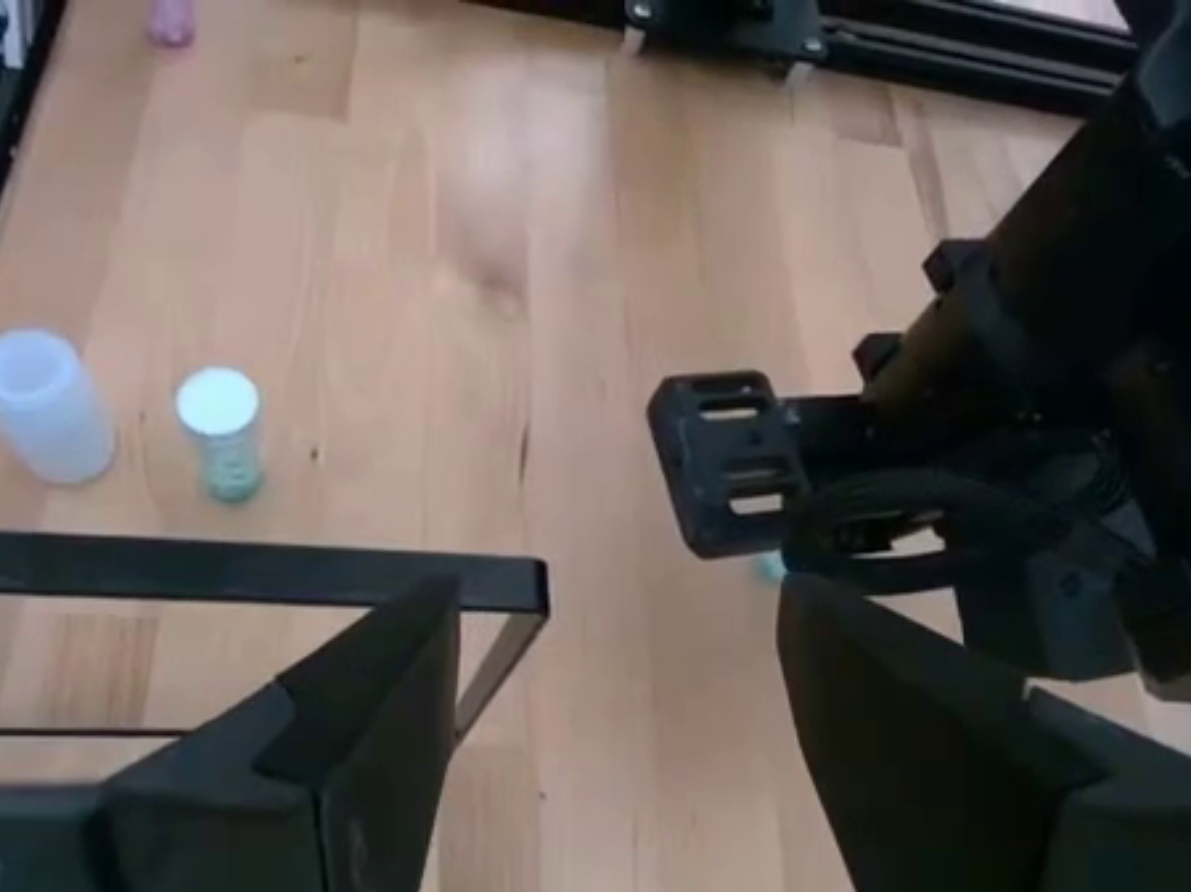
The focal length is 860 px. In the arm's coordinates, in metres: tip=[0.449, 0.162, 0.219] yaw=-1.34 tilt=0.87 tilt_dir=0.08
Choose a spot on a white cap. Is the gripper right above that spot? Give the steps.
White cap: at (218, 401)
Spot straight below the gripper: (452, 826)
Offset right in the image ≈ -0.092 m
Offset up in the image ≈ 0.124 m
Image right, in the arm's axes = (cos(yaw), sin(yaw)) = (cos(-1.34), sin(-1.34)) = (0.229, -0.973)
Image up, in the arm's axes = (-sin(yaw), cos(yaw)) = (0.973, 0.229)
Move = offset right · image right + offset up · image up = -0.092 · (0.229, -0.973) + 0.124 · (0.973, 0.229) = (0.100, 0.118) m
Goal = tip + move = (0.449, 0.162) + (0.100, 0.118) = (0.549, 0.280) m
Length of the move = √(0.100² + 0.118²) = 0.155 m
Lined up (within 0.02 m)? 0.155 ≥ 0.02, so no
